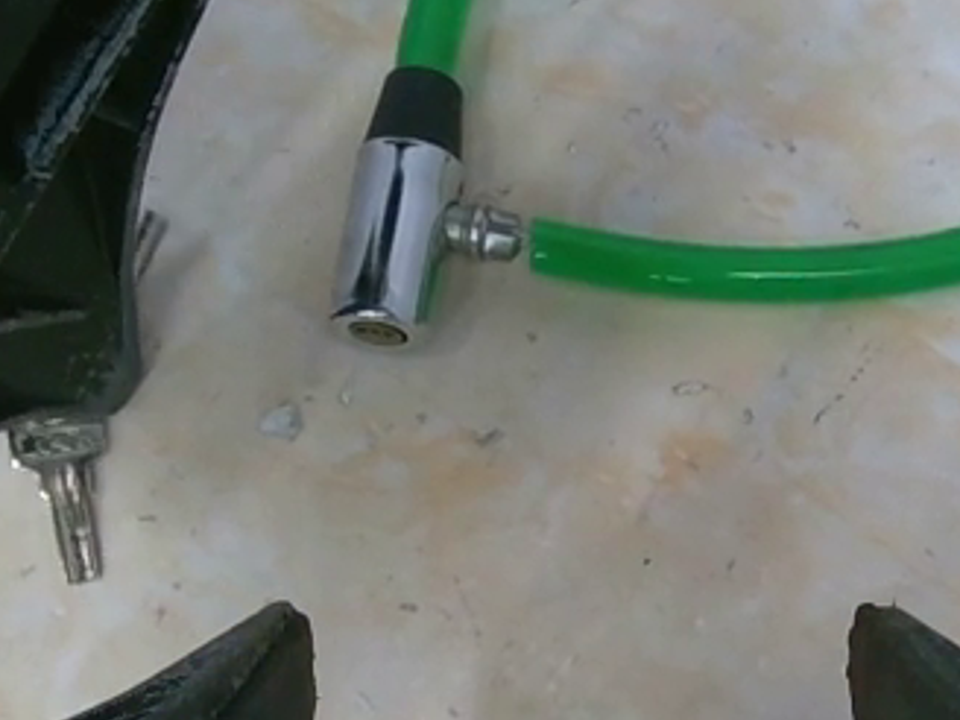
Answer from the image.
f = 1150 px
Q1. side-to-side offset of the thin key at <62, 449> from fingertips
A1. 11.1 centimeters left or so.

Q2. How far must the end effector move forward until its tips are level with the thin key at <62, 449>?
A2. About 7.6 centimeters along the axis.

